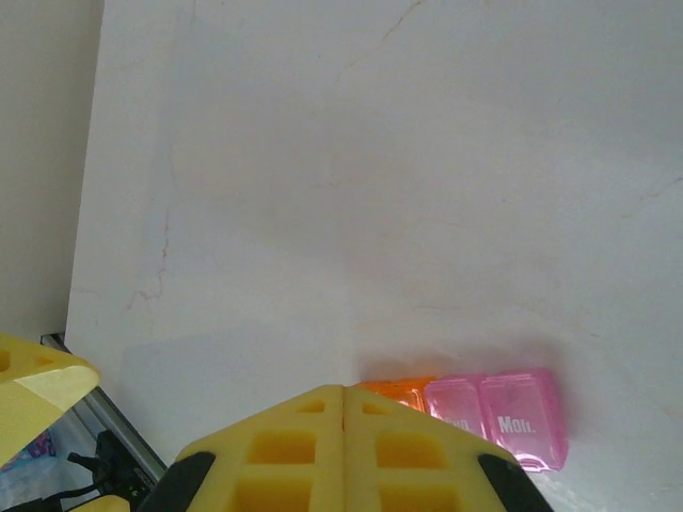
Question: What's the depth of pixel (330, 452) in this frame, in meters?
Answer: 0.064 meters from the camera.

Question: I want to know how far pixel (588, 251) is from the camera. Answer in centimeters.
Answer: Estimated at 18.1 centimeters.

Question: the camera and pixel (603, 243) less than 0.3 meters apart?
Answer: Yep

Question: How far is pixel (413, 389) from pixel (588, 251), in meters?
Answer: It comes to 0.105 meters.

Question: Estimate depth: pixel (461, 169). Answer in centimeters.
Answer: Roughly 21.5 centimeters from the viewpoint.

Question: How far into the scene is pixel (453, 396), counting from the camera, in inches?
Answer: 7.8 inches from the camera.

